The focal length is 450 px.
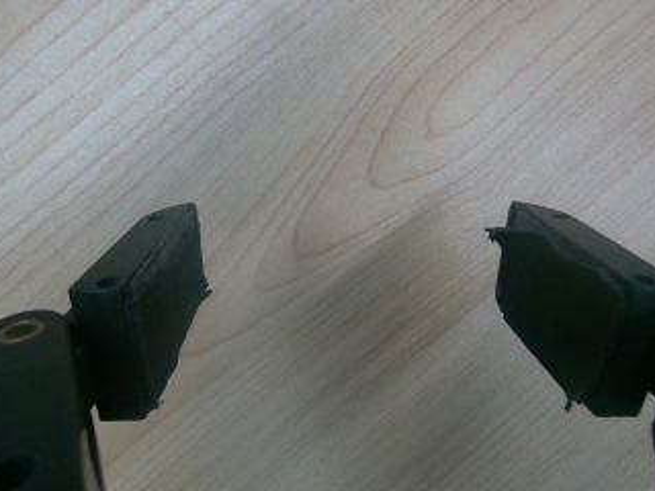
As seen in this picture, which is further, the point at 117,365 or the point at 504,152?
the point at 504,152

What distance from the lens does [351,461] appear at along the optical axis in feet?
0.447

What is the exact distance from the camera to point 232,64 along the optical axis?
0.130 m

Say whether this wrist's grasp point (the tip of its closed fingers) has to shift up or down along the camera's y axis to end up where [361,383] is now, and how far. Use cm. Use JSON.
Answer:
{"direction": "down", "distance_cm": 4.6}

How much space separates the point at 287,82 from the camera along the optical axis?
130 mm

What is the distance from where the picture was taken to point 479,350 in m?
0.134

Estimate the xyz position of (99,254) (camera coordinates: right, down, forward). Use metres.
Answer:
(-0.070, 0.003, 0.134)

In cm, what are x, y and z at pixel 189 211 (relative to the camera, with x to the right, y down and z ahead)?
(-3.1, -0.8, 10.0)

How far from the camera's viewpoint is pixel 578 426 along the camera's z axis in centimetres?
13.4

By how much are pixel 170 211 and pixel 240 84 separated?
0.051 metres

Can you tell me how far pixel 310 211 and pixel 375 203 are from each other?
2.0cm

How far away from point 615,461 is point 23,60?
0.709ft

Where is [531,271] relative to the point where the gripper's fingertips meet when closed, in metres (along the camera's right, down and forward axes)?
(0.039, 0.010, -0.015)

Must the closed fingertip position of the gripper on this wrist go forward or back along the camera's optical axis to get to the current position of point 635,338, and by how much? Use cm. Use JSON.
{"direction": "back", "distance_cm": 3.6}

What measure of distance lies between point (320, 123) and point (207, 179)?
0.122 feet

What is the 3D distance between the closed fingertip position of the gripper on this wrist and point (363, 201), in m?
0.027

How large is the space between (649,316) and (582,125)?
0.079 meters

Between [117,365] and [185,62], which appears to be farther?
[185,62]

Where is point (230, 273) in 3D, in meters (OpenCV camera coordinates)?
(-0.029, 0.008, 0.134)

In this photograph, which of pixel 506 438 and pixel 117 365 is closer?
pixel 117 365

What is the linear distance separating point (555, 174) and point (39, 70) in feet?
0.514

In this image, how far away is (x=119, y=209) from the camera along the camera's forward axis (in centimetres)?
13.3

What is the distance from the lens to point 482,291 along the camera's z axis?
133 millimetres

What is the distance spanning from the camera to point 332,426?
0.445ft

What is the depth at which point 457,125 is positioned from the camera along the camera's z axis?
0.130 meters
